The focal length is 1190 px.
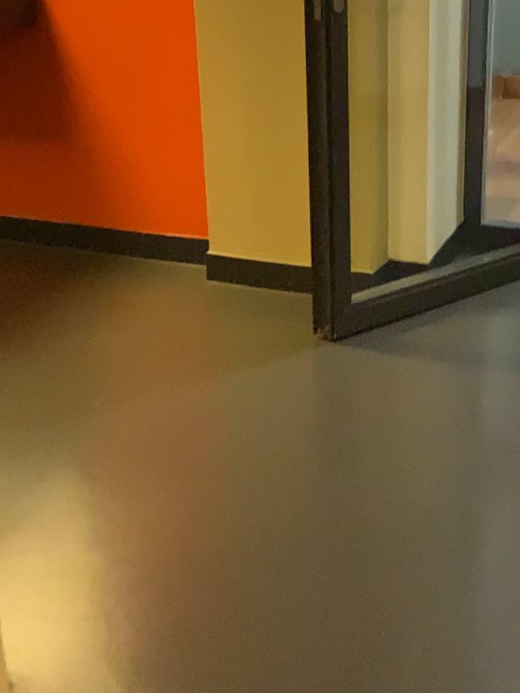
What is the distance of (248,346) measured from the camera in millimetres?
3312

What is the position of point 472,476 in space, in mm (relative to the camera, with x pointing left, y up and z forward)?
(-471, -286, 2635)

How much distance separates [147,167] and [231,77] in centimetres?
50

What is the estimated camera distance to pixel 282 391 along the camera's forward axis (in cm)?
305

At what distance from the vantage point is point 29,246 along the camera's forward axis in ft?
13.4

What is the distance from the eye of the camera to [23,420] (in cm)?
296

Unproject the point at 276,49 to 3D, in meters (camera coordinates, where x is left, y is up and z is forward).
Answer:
(-0.05, 0.84, 3.35)

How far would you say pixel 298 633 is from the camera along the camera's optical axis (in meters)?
2.17

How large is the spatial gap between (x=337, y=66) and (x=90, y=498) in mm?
1260

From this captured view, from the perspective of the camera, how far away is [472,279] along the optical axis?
3613mm

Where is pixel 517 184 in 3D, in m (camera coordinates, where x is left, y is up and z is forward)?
(-1.01, 0.63, 4.59)

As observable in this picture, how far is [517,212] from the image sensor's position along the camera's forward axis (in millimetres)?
4373

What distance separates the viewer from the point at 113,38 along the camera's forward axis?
3.72m

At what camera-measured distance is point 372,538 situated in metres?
2.44
